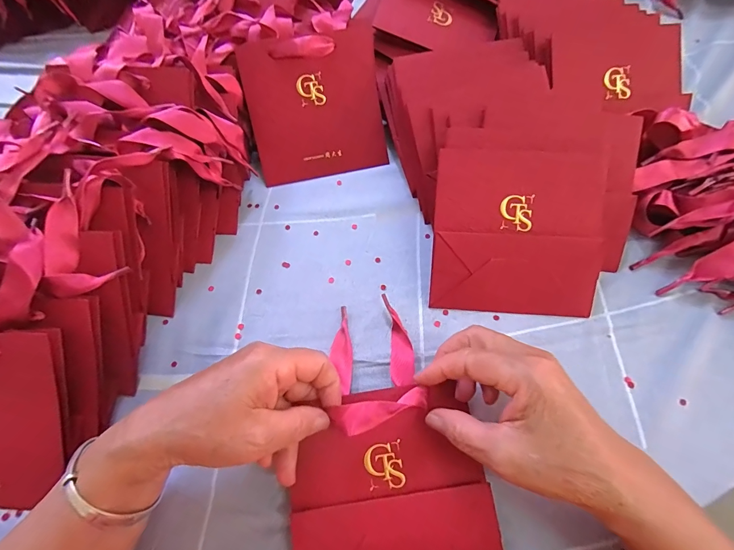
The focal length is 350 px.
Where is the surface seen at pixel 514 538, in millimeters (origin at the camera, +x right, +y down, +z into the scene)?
(101, 180, 237)

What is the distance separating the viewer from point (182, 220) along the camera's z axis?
327 millimetres

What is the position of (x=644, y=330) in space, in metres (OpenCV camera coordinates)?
(0.237, 0.048, 0.296)

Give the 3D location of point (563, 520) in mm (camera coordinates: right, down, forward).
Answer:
(136, 171, 241)

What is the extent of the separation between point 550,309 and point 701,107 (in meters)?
0.349

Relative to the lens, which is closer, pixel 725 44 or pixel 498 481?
pixel 498 481

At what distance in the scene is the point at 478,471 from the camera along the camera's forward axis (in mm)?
243

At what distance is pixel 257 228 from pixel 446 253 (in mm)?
196

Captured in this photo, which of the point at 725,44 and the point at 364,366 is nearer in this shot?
the point at 364,366

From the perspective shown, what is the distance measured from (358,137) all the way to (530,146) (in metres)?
0.177

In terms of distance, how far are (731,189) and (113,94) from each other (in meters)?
0.547

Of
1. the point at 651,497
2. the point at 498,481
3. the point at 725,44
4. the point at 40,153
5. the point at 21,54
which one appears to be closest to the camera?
the point at 651,497

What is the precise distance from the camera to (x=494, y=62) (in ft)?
1.191

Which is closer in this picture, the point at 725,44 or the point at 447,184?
the point at 447,184

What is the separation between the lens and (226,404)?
7.80 inches

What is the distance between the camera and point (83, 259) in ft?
0.893

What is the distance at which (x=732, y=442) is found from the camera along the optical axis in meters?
0.260

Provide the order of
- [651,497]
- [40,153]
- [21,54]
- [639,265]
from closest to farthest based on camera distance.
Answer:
[651,497] < [40,153] < [639,265] < [21,54]

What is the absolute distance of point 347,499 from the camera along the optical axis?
23.8 centimetres

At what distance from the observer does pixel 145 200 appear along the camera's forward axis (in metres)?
0.297

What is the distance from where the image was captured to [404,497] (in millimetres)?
240

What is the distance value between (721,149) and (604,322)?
192mm

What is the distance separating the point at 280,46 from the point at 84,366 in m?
0.341
